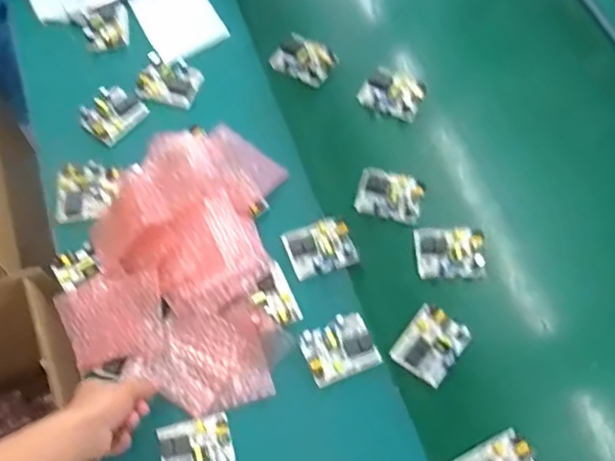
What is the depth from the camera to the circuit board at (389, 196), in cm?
79.3
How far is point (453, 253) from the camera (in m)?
0.741
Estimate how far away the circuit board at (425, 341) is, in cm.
71.1
